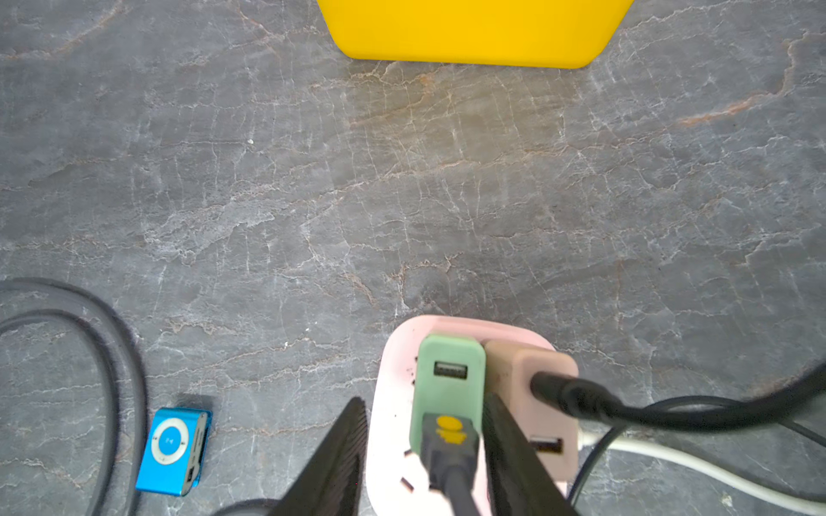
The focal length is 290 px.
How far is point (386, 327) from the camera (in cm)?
18.6
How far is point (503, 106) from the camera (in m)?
0.215
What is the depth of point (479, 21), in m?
0.188
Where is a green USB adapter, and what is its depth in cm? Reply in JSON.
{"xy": [447, 384], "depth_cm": 9.1}
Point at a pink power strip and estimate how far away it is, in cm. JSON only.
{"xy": [388, 447], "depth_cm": 14.0}
